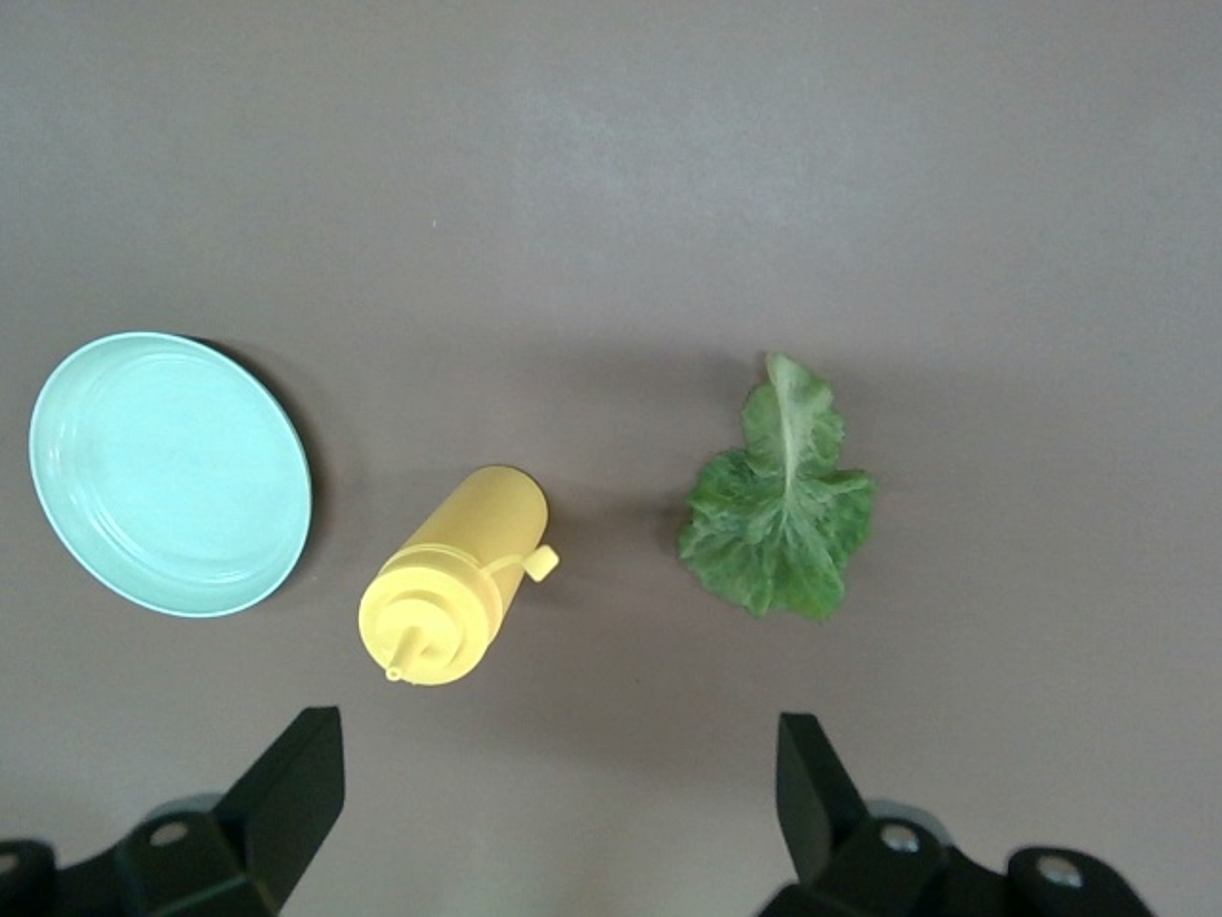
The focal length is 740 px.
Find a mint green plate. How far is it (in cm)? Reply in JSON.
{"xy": [167, 463], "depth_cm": 50.7}
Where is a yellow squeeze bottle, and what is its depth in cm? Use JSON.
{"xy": [434, 606], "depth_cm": 32.7}
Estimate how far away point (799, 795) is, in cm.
12.9
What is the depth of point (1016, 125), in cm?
39.9
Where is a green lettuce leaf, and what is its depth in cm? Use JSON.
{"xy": [778, 524], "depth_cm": 45.9}
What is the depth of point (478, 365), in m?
0.469
